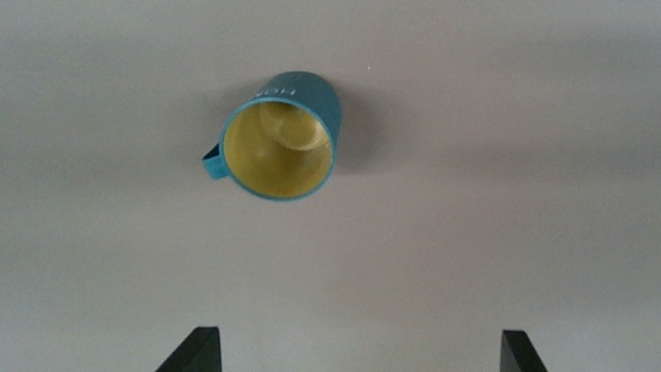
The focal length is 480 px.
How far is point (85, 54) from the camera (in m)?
0.408
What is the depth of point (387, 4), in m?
0.394
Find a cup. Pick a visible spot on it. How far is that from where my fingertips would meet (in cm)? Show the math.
Where the fingertips would meet: pixel (365, 340), depth ≈ 16.4 cm
Cup: pixel (275, 149), depth ≈ 43.4 cm
Ahead = object depth - fingertip depth = 43.4 - 16.4 = 27.0 cm
Right of the fingertips ≈ -10.0 cm
Down from the fingertips ≈ -7.6 cm
Straight-line distance = √(ahead² + right² + down²) = √(27.0² + (-10.0)² + (-7.6)²) = 29.8 cm
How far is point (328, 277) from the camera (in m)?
0.507
